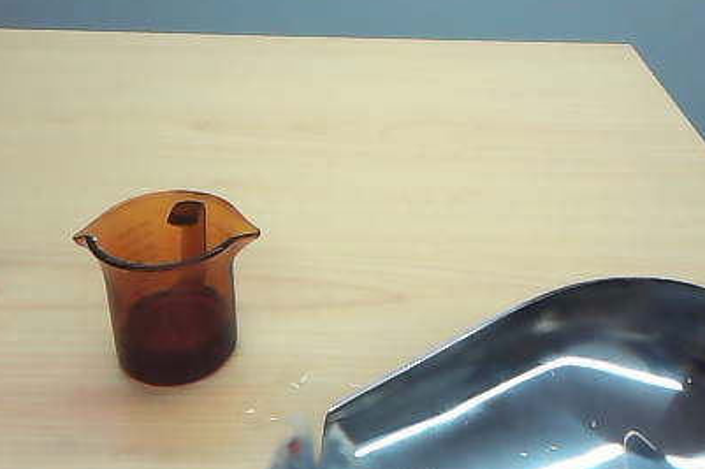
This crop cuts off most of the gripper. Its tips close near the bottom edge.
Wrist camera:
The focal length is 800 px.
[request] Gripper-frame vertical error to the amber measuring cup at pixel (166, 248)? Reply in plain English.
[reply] The up/down move of the end effector in its own frame that lines it up with the amber measuring cup at pixel (166, 248) is 0.143 m down.
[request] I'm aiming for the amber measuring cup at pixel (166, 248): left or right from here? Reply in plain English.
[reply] To reach the amber measuring cup at pixel (166, 248), the hand has to go left.
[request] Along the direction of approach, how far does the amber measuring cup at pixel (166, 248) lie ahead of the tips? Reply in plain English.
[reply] The approach depth from the fingertips to the amber measuring cup at pixel (166, 248) is about 0.212 m.
